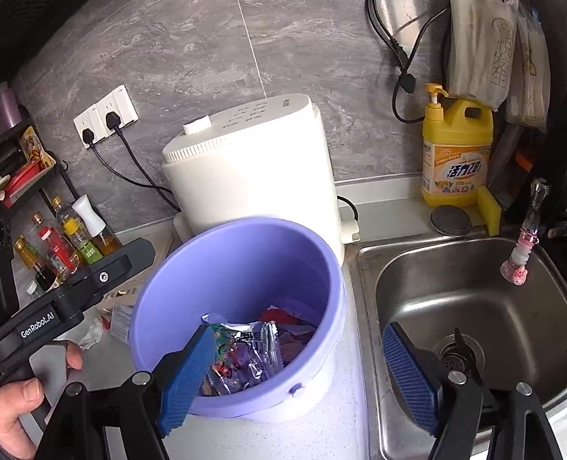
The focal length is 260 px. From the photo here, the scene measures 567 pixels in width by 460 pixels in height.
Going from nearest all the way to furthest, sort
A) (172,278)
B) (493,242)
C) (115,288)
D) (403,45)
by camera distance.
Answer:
(172,278), (403,45), (493,242), (115,288)

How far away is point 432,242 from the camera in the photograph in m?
0.394

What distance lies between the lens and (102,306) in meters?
0.436

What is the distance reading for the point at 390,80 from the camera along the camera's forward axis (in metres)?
0.373

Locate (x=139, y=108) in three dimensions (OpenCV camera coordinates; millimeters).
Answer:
(-286, -248, 421)

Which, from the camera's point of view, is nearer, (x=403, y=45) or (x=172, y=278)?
(x=172, y=278)

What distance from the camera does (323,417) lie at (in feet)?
0.759

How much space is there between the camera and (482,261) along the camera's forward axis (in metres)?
0.387

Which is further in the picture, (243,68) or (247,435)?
(243,68)

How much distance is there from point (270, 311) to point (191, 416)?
0.607ft

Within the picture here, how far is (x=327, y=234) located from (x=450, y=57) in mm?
370

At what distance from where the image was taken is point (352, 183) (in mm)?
502

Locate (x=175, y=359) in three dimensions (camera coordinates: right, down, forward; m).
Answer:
(-0.042, 0.048, 0.084)

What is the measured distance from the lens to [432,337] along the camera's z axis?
0.407 m

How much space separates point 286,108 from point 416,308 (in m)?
0.422

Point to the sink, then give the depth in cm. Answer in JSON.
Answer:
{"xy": [467, 305], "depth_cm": 41.9}

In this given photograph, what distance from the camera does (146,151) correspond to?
0.480 m

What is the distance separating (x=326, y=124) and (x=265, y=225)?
275mm
